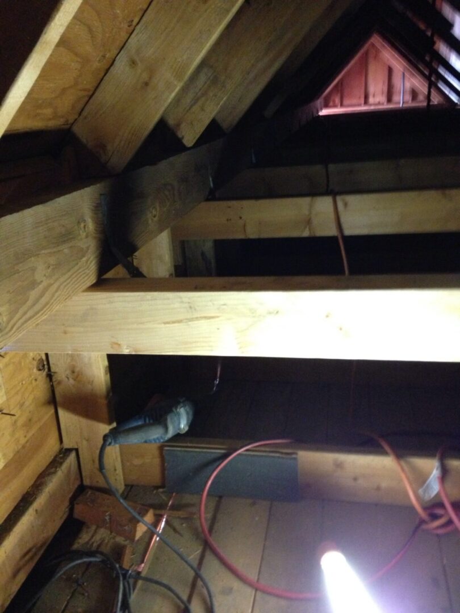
### The scrap wood piece: how long? I need it in metres. Answer in JSON.
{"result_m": 0.19}

### Planning a pinch grasp on the wooden stud @ (x=86, y=412): how wide is it? I need it in metres. Answer in JSON.
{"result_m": 0.13}

### I'm curious how wide the scrap wood piece is. I need it in metres. Answer in JSON.
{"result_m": 0.08}

### How far off is the scrap wood piece from whoever took this picture? I need it in metres. Answer in JSON.
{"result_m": 2.07}

